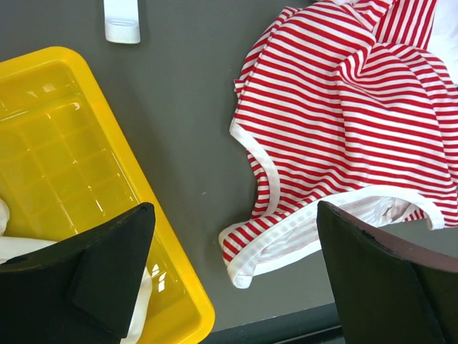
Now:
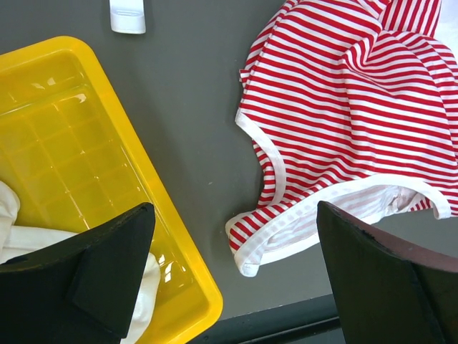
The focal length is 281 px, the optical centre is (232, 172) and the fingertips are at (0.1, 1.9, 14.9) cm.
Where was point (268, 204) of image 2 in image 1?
[262, 215]
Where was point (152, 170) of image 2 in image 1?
[144, 180]
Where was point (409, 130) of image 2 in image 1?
[403, 141]
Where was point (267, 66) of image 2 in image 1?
[261, 76]
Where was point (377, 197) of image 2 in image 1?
[371, 208]
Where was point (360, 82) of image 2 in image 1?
[354, 94]
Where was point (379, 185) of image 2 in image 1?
[373, 197]
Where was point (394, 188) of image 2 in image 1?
[388, 199]
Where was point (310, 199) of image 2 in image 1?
[304, 211]
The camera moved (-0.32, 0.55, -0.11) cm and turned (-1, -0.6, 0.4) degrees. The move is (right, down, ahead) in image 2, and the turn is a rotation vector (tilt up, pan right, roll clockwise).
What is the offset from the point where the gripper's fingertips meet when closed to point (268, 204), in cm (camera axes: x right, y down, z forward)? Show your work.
Same point in image 1: (262, 215)
Lens distortion: small
With the camera's turn undone = (262, 215) rotated by (1, 0.6, -0.4) degrees = (265, 210)
Disparity in y = 210 - 204 = 6 px, too small to triangulate
Depth ≈ 29.5 cm
Right of the camera = (x - centre x) × depth / focal length = (268 - 232) × 29.5 / 281 = 3.8 cm
Down from the camera = (y - centre y) × depth / focal length = (204 - 172) × 29.5 / 281 = 3.4 cm
From the fingertips = (right, down, depth) - fingertips = (3.8, 3.4, 29.5) - (0.1, 1.9, 14.9) = (3.7, 1.5, 14.6) cm
If I closed now, would that point be between the fingertips? no
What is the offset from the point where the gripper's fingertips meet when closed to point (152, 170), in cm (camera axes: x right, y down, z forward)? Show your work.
Same point in image 1: (144, 180)
Lens distortion: small
With the camera's turn undone = (144, 180) rotated by (1, 0.6, -0.4) degrees = (147, 176)
Disparity in y = 176 - 170 = 6 px, too small to triangulate
Depth ≈ 21.4 cm
Right of the camera = (x - centre x) × depth / focal length = (152 - 232) × 21.4 / 281 = -6.1 cm
Down from the camera = (y - centre y) × depth / focal length = (170 - 172) × 21.4 / 281 = -0.2 cm
From the fingertips = (right, down, depth) - fingertips = (-6.1, -0.2, 21.4) - (0.1, 1.9, 14.9) = (-6.2, -2.1, 6.5) cm
If I closed now, would that point be between the fingertips? no
